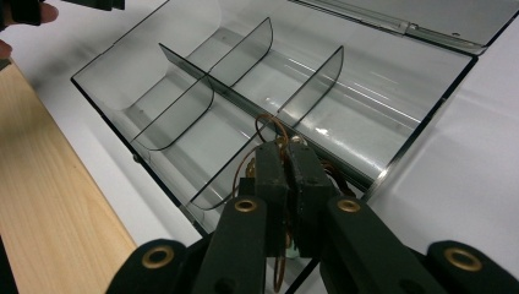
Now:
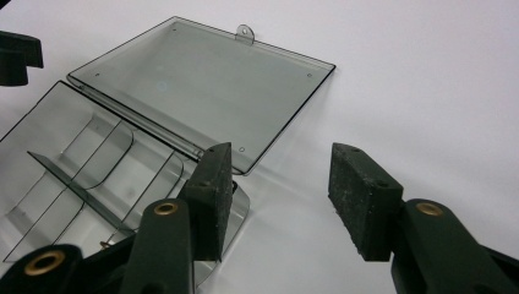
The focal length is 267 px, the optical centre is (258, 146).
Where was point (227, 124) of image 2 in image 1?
[389, 38]
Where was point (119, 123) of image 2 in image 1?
[253, 31]
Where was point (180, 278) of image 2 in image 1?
on the gripper
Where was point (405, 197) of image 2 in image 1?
out of view
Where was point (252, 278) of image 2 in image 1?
[445, 204]
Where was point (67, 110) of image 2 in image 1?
[191, 21]
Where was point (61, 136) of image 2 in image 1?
[183, 44]
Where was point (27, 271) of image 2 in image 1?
on the gripper
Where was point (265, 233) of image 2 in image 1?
[457, 154]
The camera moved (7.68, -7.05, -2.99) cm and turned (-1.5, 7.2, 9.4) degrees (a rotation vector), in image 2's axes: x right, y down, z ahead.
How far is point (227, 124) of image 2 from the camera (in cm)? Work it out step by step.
Match in image 1: (389, 38)
Lens distortion: small
Corrected for the turn = (389, 38) rotated by (1.5, -7.2, -9.4) degrees = (332, 18)
Disparity in y = 18 - 124 = -106 px
Pixels from centre = 18 - 146 = -128 px
Depth = (focal length * move down - pixels from centre * move ahead) / disparity = (267 * (-7.05) - (-128) * (-2.99)) / (-106) = (-1882.35 - 382.72) / (-106) = -2265.07 / (-106) = 21.4 cm
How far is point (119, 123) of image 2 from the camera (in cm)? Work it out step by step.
Match in image 1: (253, 31)
Lens distortion: small
Corrected for the turn = (253, 31) rotated by (1.5, -7.2, -9.4) degrees = (199, 26)
Disparity in y = 26 - 123 = -97 px
Pixels from centre = 26 - 146 = -120 px
Depth = (focal length * move down - pixels from centre * move ahead) / disparity = (267 * (-7.05) - (-120) * (-2.99)) / (-97) = (-1882.35 - 358.8) / (-97) = -2241.15 / (-97) = 23.1 cm
